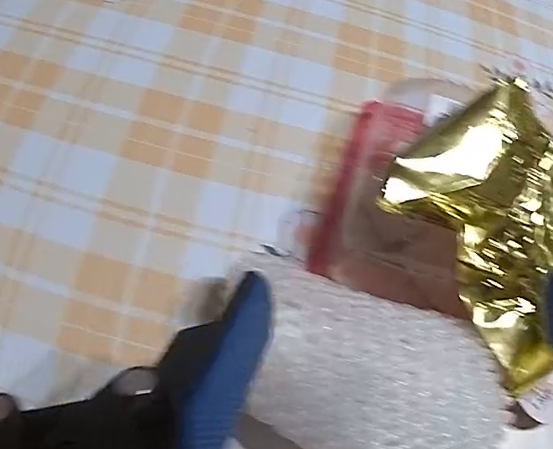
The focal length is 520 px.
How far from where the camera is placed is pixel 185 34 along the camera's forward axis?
0.312m

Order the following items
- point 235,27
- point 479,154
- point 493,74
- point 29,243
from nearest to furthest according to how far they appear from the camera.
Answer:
1. point 479,154
2. point 29,243
3. point 235,27
4. point 493,74

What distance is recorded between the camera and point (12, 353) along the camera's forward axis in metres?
0.210

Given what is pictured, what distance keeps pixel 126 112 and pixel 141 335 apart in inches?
4.85

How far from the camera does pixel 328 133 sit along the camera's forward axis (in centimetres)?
29.7

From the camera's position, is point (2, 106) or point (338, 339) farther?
point (2, 106)

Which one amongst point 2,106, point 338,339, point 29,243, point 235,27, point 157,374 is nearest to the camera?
point 157,374

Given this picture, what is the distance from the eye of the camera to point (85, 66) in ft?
0.941

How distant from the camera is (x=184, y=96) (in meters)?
0.290

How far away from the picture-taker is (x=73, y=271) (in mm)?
233

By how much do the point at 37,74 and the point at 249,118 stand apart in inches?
5.29

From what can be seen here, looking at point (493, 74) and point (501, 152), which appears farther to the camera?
point (493, 74)

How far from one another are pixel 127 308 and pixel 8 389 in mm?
71

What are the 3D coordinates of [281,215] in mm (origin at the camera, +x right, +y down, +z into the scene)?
(3, -5, 267)

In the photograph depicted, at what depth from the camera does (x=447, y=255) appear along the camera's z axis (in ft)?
0.680

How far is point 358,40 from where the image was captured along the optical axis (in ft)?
1.114

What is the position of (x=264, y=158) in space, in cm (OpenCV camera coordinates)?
(-0.7, -3.5, 28.1)

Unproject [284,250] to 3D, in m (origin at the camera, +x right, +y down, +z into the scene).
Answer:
(0.004, 0.013, 0.258)

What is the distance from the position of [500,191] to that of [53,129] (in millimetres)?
231

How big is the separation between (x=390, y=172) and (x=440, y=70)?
6.56 inches

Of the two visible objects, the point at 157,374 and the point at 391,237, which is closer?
the point at 157,374

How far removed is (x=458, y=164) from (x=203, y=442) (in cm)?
17.0

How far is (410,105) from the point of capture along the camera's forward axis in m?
0.258
